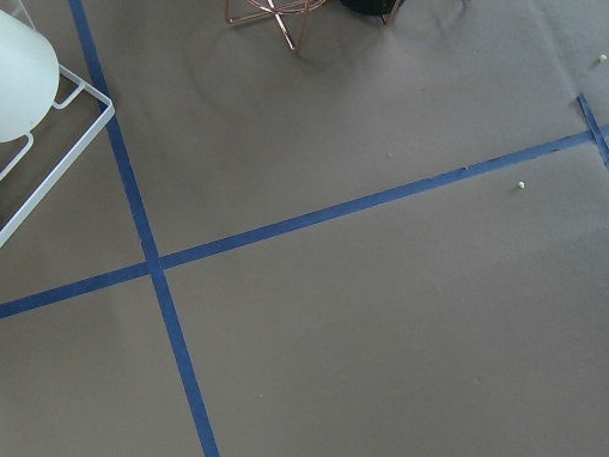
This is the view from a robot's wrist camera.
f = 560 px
camera to the spot at pixel (443, 280) distance pls
(in cm) Format: JSON Answer: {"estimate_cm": 44}
Please tell me whether the spot at pixel (237, 25) or the spot at pixel (26, 251) is farther from the camera. Format: JSON Answer: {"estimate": "spot at pixel (237, 25)"}
Compute the depth of the spot at pixel (60, 333) in camera coordinates. (in cm) Format: JSON Answer: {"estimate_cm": 39}
Which sits closer to the camera, the spot at pixel (253, 281) or the spot at pixel (571, 42), in this frame? Format: JSON Answer: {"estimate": "spot at pixel (253, 281)"}
At what distance from the camera does the spot at pixel (189, 242) appear? (in cm) Format: JSON Answer: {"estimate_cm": 42}
Tell me the distance between the spot at pixel (26, 251) and the spot at pixel (443, 280). (in cm) Format: JSON Answer: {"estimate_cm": 32}
What is the Euclidean distance between the spot at pixel (60, 333) and the spot at pixel (571, 42)? (in cm) Format: JSON Answer: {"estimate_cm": 51}
